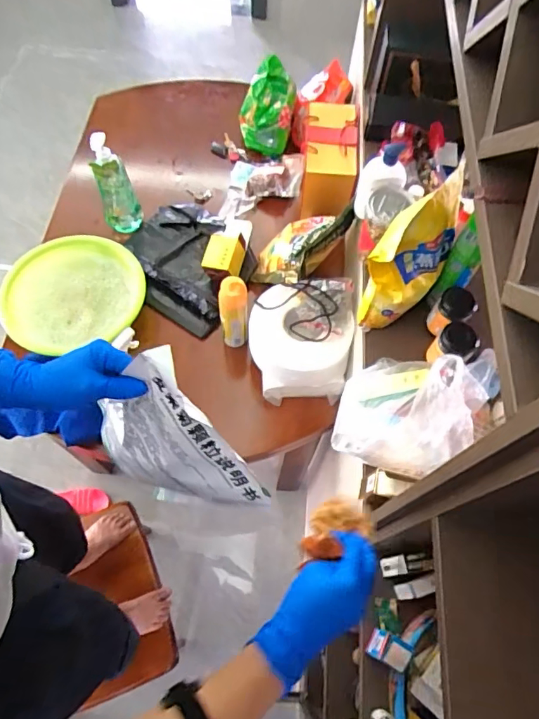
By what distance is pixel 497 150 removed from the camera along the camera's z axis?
41.8cm

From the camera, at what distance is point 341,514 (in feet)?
1.83

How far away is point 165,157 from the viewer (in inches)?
61.45

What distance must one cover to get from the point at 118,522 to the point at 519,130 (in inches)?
48.48

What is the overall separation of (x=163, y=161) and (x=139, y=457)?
1292mm

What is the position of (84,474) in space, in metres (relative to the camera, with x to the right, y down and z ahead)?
(-0.649, 0.403, 1.691)

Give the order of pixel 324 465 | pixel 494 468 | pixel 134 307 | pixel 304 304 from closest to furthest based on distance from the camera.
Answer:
pixel 494 468, pixel 304 304, pixel 134 307, pixel 324 465

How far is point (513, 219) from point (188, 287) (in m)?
0.92

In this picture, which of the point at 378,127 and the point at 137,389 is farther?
the point at 378,127

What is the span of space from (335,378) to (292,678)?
691mm

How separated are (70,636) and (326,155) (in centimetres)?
114.7

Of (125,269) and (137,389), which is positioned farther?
(125,269)

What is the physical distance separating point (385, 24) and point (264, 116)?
0.42 metres

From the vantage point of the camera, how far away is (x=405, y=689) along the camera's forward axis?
0.75 meters

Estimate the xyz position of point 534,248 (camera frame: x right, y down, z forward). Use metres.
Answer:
(0.208, -0.087, 0.379)

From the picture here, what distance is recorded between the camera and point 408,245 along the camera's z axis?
0.81m

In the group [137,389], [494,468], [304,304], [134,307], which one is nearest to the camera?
[494,468]

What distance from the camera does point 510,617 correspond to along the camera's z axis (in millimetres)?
515

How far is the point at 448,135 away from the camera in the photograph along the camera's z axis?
118.5 centimetres

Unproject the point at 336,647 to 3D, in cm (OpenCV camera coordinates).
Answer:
(16.1, 69.4, 116.5)

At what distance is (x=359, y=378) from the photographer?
0.89 m

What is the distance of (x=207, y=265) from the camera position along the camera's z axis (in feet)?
4.13

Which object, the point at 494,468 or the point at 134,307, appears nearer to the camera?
the point at 494,468
